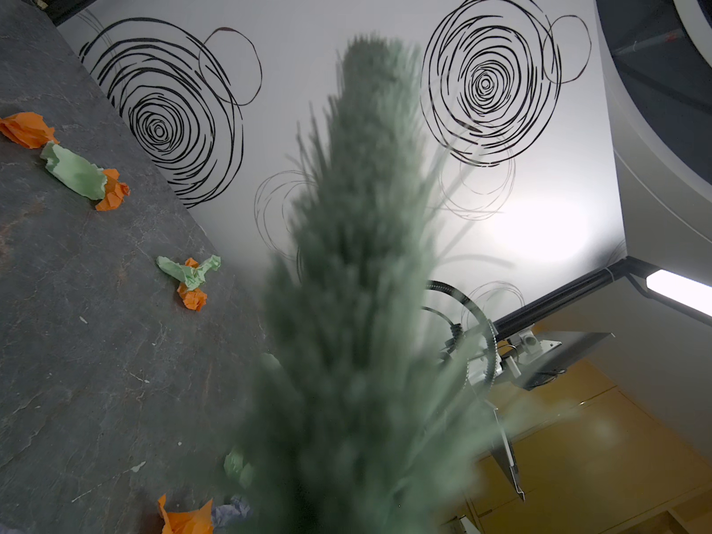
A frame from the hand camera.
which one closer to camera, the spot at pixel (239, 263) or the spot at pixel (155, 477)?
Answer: the spot at pixel (155, 477)
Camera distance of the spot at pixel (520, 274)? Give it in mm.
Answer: 815 mm
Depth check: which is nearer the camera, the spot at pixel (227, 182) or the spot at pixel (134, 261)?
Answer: the spot at pixel (134, 261)
